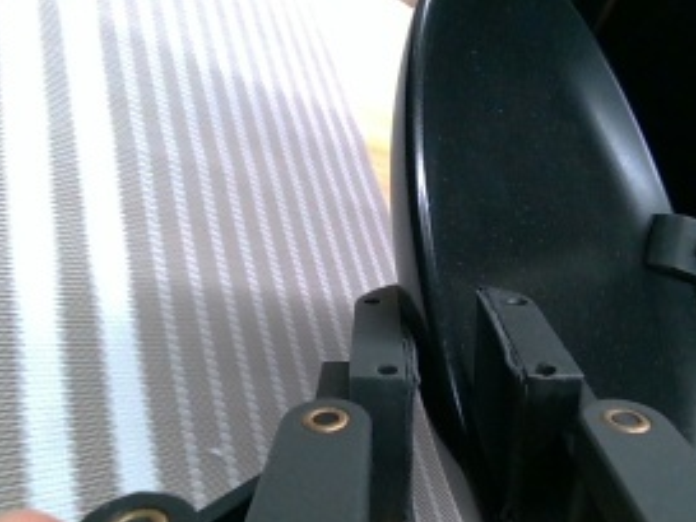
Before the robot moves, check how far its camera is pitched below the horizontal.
approx. 39 degrees
